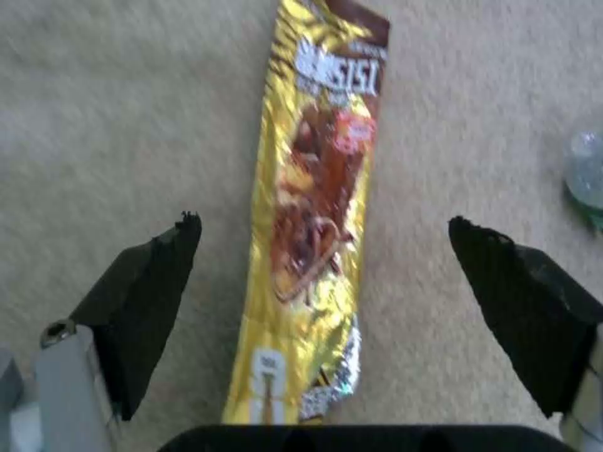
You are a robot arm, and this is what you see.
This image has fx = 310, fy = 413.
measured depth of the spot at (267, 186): 0.16 m
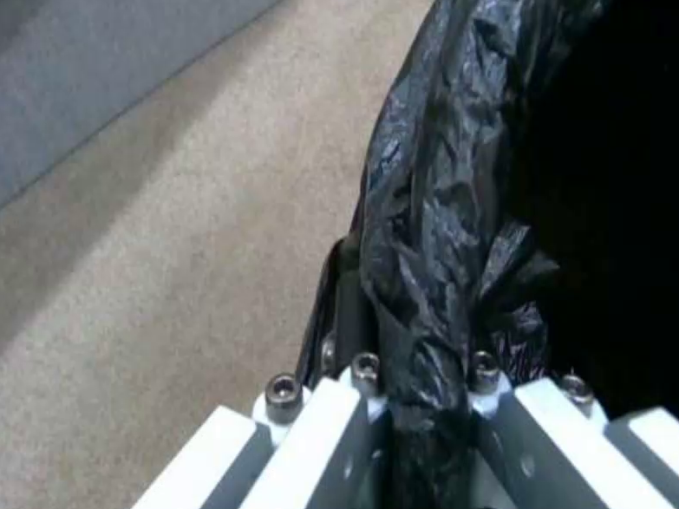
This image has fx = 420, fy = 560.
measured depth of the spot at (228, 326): 0.46 m
